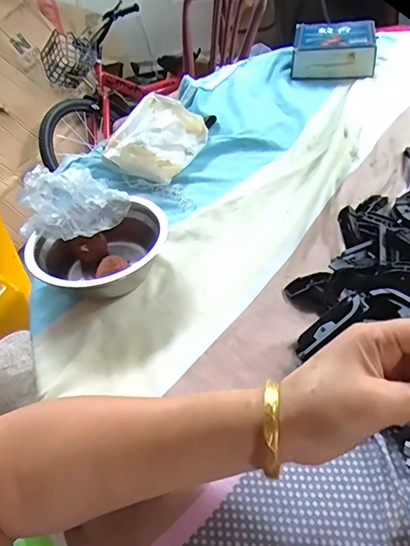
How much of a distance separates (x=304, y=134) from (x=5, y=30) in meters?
1.94

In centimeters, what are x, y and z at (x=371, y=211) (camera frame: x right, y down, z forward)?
(18.4, -6.8, 49.9)

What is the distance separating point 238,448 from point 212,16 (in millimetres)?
1839

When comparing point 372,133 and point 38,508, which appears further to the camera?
point 372,133

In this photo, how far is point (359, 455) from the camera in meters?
0.31

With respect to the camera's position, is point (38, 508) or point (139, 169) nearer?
point (38, 508)

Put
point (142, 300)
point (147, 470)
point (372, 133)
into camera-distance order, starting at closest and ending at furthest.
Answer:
point (147, 470), point (142, 300), point (372, 133)

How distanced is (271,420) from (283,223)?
0.28 metres

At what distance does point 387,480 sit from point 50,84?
2210 mm

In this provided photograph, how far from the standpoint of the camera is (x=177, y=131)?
634mm

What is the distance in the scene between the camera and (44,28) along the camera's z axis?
2185 millimetres

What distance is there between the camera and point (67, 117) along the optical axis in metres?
1.97

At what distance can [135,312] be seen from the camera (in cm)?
42.8

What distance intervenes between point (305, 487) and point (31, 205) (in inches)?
14.12

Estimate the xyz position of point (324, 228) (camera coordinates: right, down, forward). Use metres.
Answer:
(0.132, -0.049, 0.498)

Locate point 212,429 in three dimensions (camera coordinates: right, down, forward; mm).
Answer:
(4, 89, 256)

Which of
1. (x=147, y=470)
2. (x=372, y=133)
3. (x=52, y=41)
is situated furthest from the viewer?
(x=52, y=41)

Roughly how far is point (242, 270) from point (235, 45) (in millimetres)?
1384

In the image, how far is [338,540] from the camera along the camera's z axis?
0.28m

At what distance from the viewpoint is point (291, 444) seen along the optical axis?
0.24 meters

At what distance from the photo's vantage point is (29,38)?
83.02 inches

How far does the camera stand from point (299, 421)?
23.5 cm

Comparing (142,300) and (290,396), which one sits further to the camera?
(142,300)
